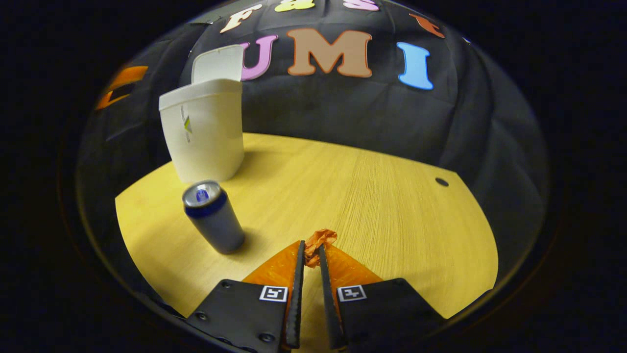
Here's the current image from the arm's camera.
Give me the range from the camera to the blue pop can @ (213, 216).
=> around 14.4 centimetres
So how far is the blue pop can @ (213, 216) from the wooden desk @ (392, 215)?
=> around 27.9 centimetres
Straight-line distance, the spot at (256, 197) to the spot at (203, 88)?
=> around 27.6 centimetres
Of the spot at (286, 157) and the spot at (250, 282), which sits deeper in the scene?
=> the spot at (286, 157)
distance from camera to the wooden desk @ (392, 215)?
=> around 26.5 centimetres
